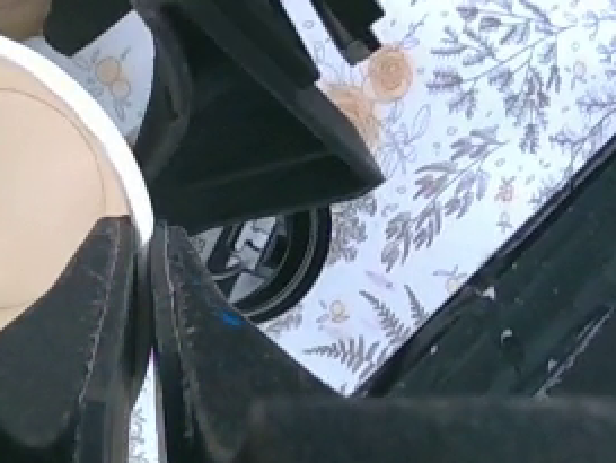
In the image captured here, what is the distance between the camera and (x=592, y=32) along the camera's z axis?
0.553 metres

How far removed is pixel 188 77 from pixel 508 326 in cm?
36.4

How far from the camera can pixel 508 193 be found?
513 mm

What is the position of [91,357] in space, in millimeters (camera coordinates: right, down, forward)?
(-21, 12, 87)

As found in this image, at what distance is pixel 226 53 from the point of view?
0.575 feet

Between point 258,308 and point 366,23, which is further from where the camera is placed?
point 258,308

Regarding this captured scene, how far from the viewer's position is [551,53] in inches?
21.05

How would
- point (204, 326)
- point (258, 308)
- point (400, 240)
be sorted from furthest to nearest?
point (400, 240) > point (258, 308) > point (204, 326)

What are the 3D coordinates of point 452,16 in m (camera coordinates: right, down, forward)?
(0.078, -0.118, 0.495)

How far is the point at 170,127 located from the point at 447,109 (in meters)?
0.311

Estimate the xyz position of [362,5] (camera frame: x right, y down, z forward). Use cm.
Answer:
(1.3, -5.6, 22.1)

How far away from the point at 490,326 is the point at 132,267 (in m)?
0.407

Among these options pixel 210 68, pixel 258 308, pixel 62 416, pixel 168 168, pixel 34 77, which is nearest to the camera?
pixel 62 416

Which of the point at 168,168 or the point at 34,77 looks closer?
the point at 34,77

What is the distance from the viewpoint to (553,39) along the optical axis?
536 millimetres

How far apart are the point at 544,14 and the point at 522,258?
14.2 centimetres

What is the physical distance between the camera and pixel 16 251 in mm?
192

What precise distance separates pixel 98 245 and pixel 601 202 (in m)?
0.472

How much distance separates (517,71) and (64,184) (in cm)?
38.3

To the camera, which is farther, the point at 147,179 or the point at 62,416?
the point at 147,179

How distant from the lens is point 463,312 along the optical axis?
1.628 ft

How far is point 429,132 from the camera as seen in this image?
0.484 metres

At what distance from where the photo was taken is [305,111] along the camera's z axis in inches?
7.83
